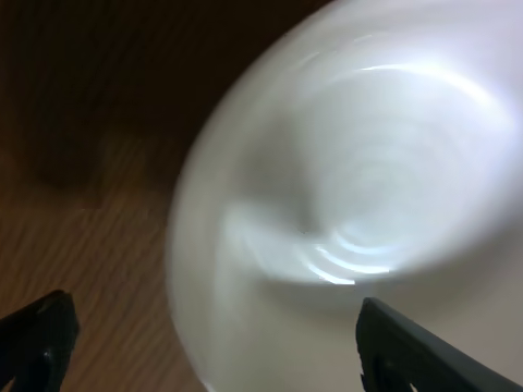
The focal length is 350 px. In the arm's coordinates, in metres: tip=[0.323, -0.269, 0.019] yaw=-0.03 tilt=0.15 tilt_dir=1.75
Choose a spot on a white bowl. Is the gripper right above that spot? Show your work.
White bowl: at (356, 196)
Spot straight below the gripper: (214, 273)
Gap right in the picture ≈ 0.044 m
Gap up in the picture ≈ 0.029 m
Picture right, in the arm's axes = (cos(yaw), sin(yaw)) = (cos(-0.03), sin(-0.03)) = (1.000, -0.030)
Picture up, in the arm's axes = (-sin(yaw), cos(yaw)) = (0.030, 1.000)
Move = gap right × picture right + gap up × picture up = 0.044 × (1.000, -0.030) + 0.029 × (0.030, 1.000) = (0.045, 0.028) m
New position = tip + move = (0.323, -0.269) + (0.045, 0.028) = (0.368, -0.241) m
Length of the move = √(0.045² + 0.028²) = 0.053 m
Lined up (within 0.02 m)? 0.053 ≥ 0.02, so no
